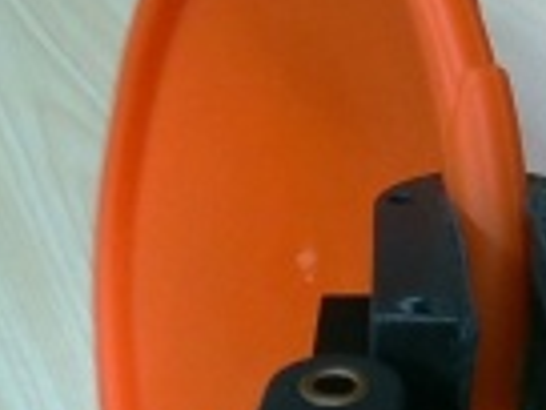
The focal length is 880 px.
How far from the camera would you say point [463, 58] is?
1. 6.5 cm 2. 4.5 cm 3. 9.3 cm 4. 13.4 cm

3

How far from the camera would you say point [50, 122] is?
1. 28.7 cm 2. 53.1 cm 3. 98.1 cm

1

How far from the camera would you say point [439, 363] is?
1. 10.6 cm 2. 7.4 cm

2

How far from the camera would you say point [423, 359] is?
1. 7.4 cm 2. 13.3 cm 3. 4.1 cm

1

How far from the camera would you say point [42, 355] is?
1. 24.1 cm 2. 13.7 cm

1

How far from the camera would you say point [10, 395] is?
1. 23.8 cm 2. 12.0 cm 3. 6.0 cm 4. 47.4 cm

1

